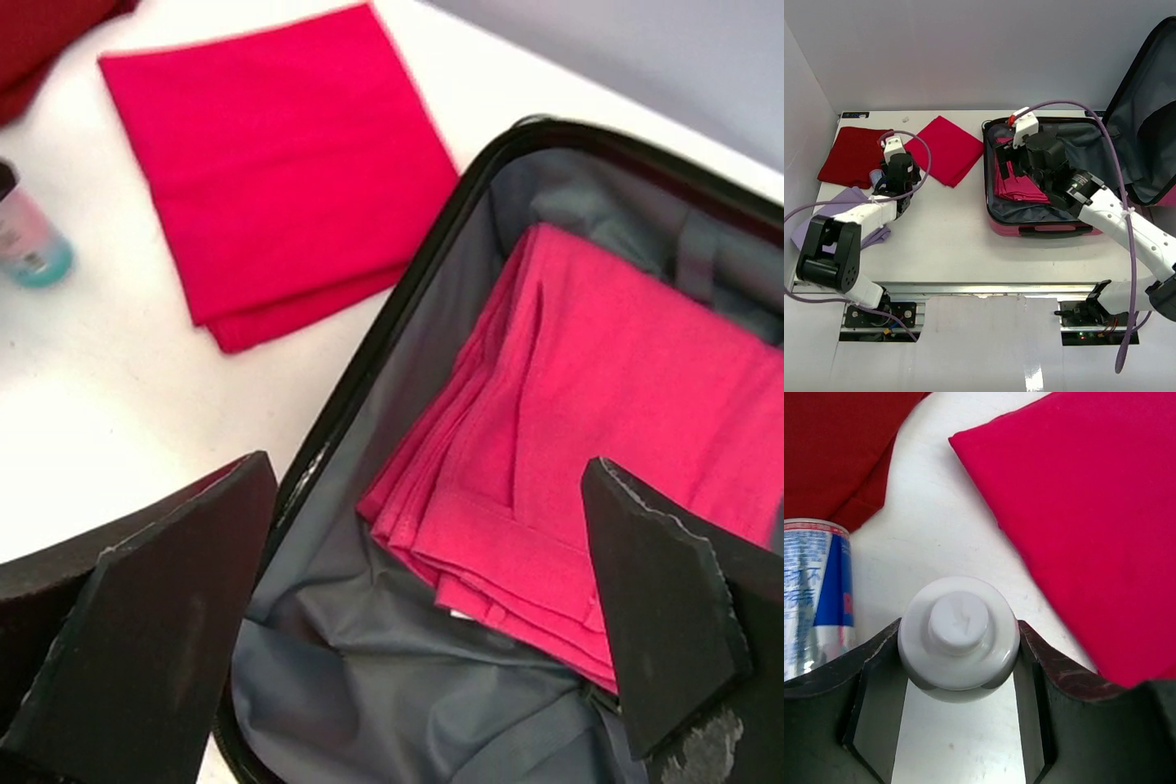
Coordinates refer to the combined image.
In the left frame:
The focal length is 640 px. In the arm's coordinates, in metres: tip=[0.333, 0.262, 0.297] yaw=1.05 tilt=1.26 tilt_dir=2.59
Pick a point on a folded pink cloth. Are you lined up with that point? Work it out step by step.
Folded pink cloth: at (633, 409)
Spot straight below the gripper: (403, 582)
Offset right in the picture ~ 0.141 m
Offset up in the picture ~ 0.105 m
Picture right, in the arm's axes = (cos(yaw), sin(yaw)) = (cos(1.05), sin(1.05)) = (0.498, 0.867)
Picture up, in the arm's axes = (-sin(yaw), cos(yaw)) = (-0.867, 0.498)
Move = offset right * picture right + offset up * picture up = 0.141 * (0.498, 0.867) + 0.105 * (-0.867, 0.498) = (-0.021, 0.175) m
Target = tip + move = (0.333, 0.262) + (-0.021, 0.175) = (0.312, 0.437) m
Length of the move = sqrt((-0.021)**2 + 0.175**2) = 0.176 m
Lined up (within 0.02 m)? 0.176 >= 0.02, so no
